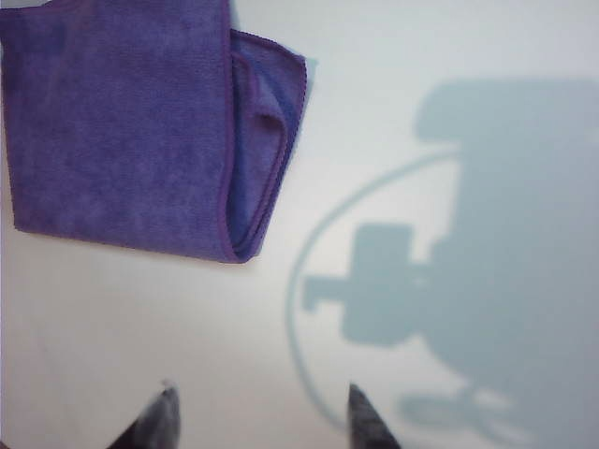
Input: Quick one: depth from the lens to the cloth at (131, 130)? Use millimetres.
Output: 254 mm
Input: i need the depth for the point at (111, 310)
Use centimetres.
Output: 28.0 cm
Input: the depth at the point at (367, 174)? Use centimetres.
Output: 23.2 cm
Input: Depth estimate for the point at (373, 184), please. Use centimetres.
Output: 23.1 cm
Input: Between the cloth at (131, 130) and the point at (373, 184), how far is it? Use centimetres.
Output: 14.7 cm
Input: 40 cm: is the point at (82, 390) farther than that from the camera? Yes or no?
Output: No
